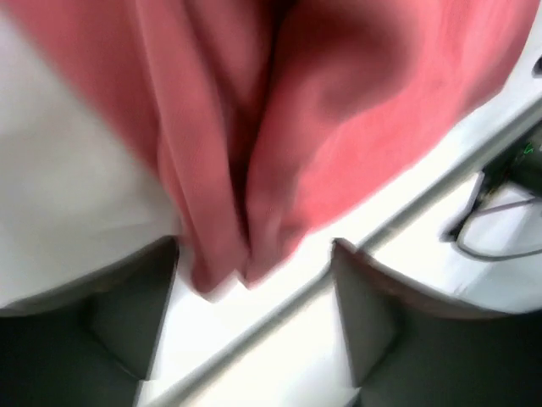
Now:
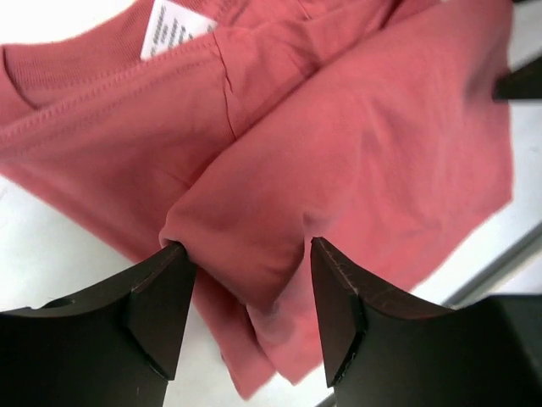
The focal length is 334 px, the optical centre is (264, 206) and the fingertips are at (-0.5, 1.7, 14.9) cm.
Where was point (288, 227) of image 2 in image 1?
out of view
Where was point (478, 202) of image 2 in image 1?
[479, 81]
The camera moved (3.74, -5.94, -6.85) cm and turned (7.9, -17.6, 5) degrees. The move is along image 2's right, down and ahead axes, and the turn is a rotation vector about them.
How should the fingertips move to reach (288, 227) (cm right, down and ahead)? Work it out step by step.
In image 1: out of view, so can't triangulate
Depth by eye ~ 15.3 cm
Right of the camera = (x - centre x) * depth / focal length = (288 - 264) * 15.3 / 334 = 1.1 cm
Down from the camera = (y - centre y) * depth / focal length = (227 - 206) * 15.3 / 334 = 1.0 cm
Offset = (right, down, depth) - fingertips = (1.1, 1.0, 15.3) - (-0.5, 1.7, 14.9) = (1.6, -0.7, 0.4) cm
If I closed now, would that point be between the fingertips? maybe
